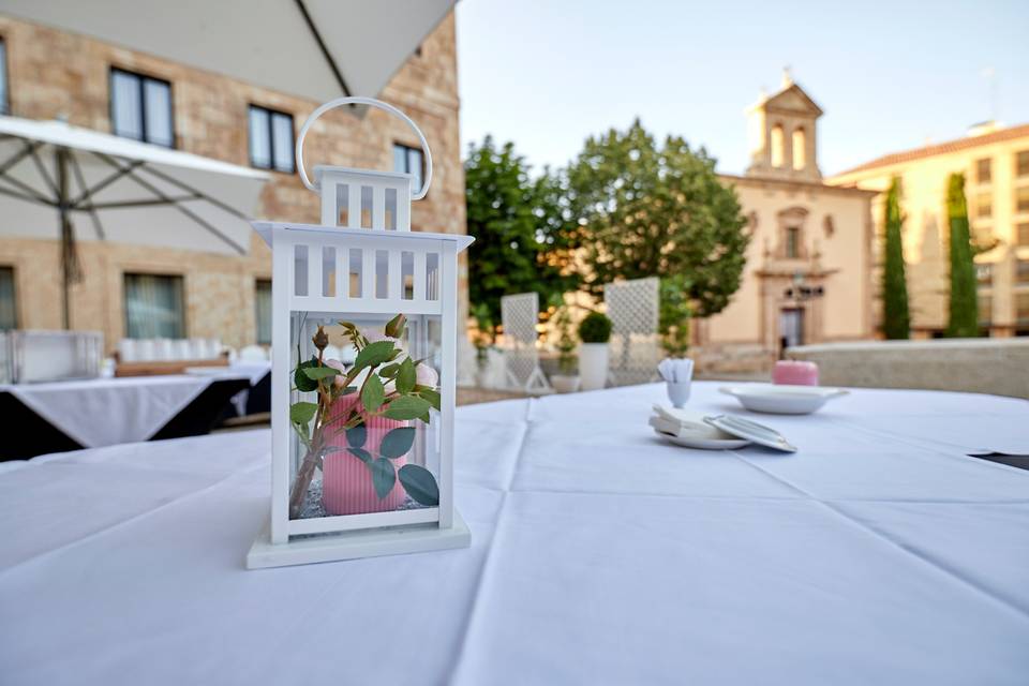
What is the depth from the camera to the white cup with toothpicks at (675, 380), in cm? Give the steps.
Edge pixels: (676, 357), (676, 408)
Real size parallel to the image plane ≈ 11.4 cm
Size in the image = 408 − 357 = 51 px
Focal length ≈ 470 px
Distance = focal length × real size ÷ size in the image = 470 × 11.4 ÷ 51 = 105.1 cm
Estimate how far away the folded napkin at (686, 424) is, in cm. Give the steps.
Edge pixels: (649, 423), (733, 437)
Real size parallel to the image plane ≈ 13.9 cm
Size in the image = √((733 − 649)² + (437 − 423)²) = 85 px
Distance = focal length × real size ÷ size in the image = 470 × 13.9 ÷ 85 = 76.9 cm
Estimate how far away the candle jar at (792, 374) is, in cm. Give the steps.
Edge pixels: (772, 372), (818, 374)
Real size parallel to the image plane ≈ 12.5 cm
Size in the image = √((818 − 772)² + (374 − 372)²) = 46 px
Distance = focal length × real size ÷ size in the image = 470 × 12.5 ÷ 46 = 127.7 cm
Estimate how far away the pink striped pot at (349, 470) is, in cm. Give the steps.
Edge pixels: (370, 418), (370, 513)
Real size parallel to the image plane ≈ 8.3 cm
Size in the image = 513 − 418 = 95 px
Distance = focal length × real size ÷ size in the image = 470 × 8.3 ÷ 95 = 41.1 cm
